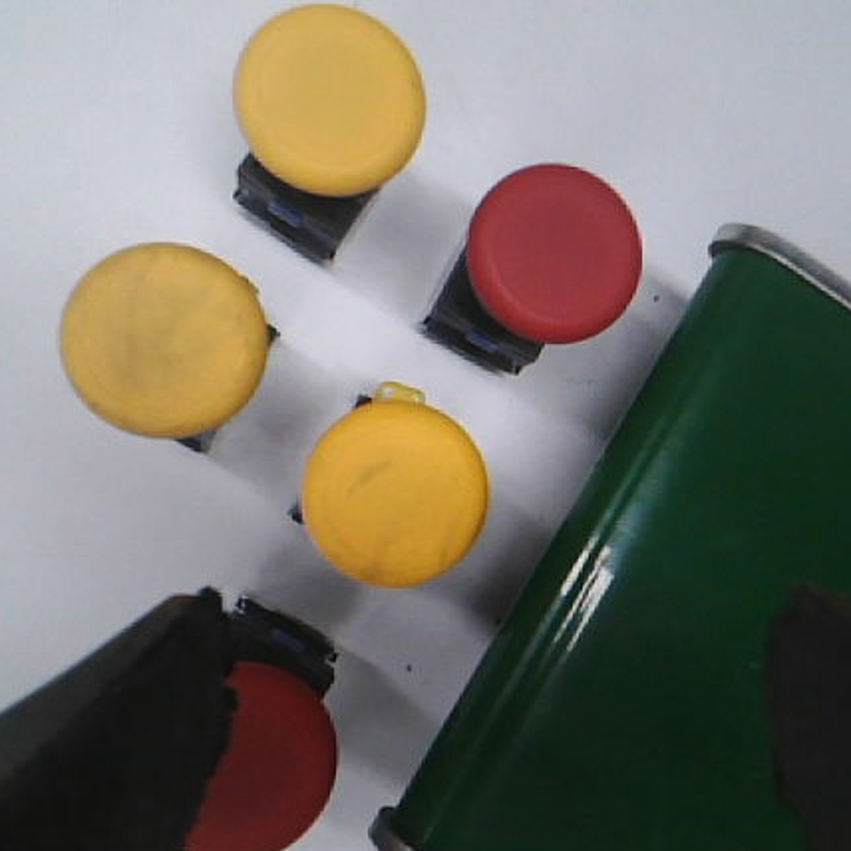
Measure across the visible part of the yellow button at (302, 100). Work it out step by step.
True span ≈ 3.8 cm
Edge pixels: (235, 100), (424, 100)
Span in pixels = 424 - 235 = 189 px
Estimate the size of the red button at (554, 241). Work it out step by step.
True span ≈ 3.7 cm
Edge pixels: (554, 166), (554, 342)
Span in pixels = 342 - 166 = 176 px
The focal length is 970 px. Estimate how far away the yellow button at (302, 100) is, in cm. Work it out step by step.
Distance from the camera = focal length × true span / span in pixels = 970 × 3.8 / 189 = 19.5 cm
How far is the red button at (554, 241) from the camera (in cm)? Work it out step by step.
Distance from the camera = focal length × true span / span in pixels = 970 × 3.7 / 176 = 20.4 cm
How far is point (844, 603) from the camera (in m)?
0.108
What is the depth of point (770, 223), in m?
0.299
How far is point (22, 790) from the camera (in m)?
0.073
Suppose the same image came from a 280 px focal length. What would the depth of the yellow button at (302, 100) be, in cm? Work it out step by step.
Distance from the camera = focal length × true span / span in pixels = 280 × 3.8 / 189 = 5.6 cm
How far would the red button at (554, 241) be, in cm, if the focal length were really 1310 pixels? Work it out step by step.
Distance from the camera = focal length × true span / span in pixels = 1310 × 3.7 / 176 = 27.5 cm
